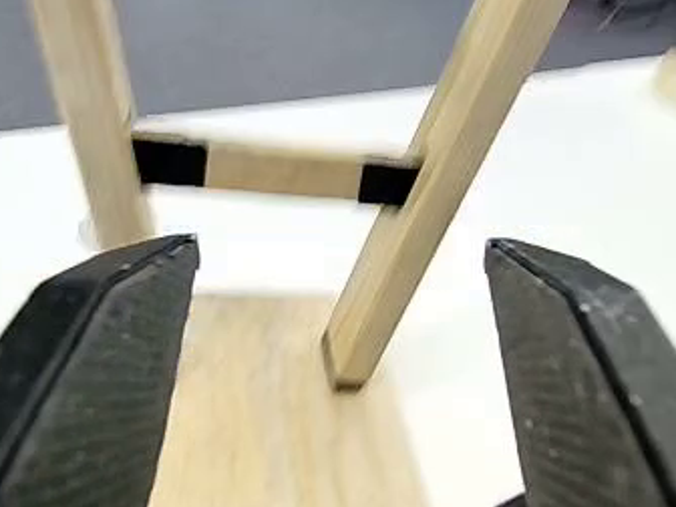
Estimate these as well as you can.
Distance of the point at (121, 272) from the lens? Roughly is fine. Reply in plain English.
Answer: The camera is 0.08m from the point at (121, 272).
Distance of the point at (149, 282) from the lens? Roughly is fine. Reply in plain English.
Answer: The camera is 0.08m from the point at (149, 282).
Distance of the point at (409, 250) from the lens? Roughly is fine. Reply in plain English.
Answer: The camera is 0.26m from the point at (409, 250).
